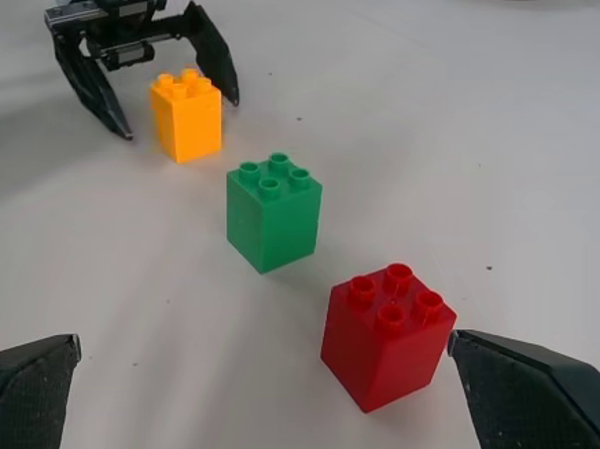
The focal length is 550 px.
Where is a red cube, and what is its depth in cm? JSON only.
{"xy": [386, 334], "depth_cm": 17.1}
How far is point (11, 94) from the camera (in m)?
0.381
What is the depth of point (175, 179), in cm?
30.3
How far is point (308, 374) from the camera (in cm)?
20.6
